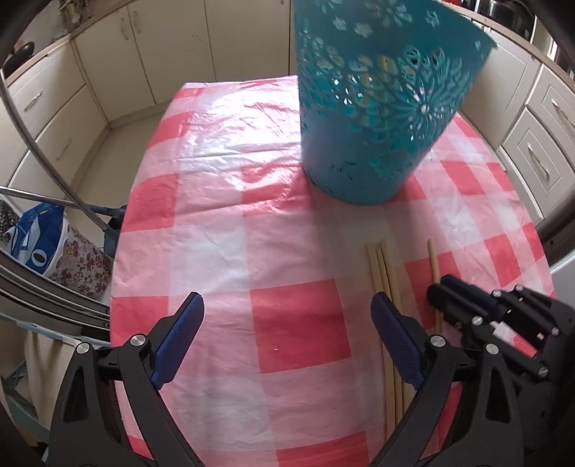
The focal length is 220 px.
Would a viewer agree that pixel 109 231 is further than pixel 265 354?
Yes

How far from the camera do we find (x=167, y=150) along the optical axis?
0.199m

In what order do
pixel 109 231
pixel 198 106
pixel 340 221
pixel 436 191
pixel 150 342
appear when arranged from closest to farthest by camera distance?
pixel 150 342, pixel 340 221, pixel 436 191, pixel 198 106, pixel 109 231

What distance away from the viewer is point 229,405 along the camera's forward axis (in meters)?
0.101

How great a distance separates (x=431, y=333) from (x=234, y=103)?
1.052ft

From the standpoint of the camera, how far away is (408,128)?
0.100 metres

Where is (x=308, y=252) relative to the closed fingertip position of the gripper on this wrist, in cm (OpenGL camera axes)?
(1.6, 2.1, -2.4)

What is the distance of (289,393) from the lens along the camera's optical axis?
10.8 centimetres

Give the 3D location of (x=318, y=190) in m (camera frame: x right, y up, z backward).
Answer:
(0.027, 0.036, -0.182)

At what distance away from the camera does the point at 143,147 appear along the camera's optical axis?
0.870m

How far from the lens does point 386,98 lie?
0.284ft

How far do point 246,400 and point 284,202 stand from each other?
0.145m

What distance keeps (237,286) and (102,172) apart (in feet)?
3.847

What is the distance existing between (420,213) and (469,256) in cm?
6.6

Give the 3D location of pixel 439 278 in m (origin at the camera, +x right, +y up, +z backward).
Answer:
(0.123, -0.036, -0.144)

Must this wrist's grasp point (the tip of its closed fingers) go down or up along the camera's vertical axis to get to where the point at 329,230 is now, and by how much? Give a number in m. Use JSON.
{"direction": "up", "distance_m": 0.038}

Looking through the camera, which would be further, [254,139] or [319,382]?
[254,139]

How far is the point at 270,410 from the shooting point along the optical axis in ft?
0.334

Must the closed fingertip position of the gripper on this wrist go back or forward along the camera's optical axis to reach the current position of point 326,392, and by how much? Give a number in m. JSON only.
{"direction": "back", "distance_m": 0.022}

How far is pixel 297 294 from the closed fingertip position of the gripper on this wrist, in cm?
1.3

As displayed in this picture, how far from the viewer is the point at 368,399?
10.5cm

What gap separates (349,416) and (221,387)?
0.268 feet

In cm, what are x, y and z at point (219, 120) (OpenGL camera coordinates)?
(-7.7, 13.2, -22.5)

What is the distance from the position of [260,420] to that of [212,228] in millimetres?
138

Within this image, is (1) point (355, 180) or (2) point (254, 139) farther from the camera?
(2) point (254, 139)

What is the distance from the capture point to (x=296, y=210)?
0.171 metres

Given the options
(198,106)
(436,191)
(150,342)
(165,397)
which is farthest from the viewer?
(198,106)
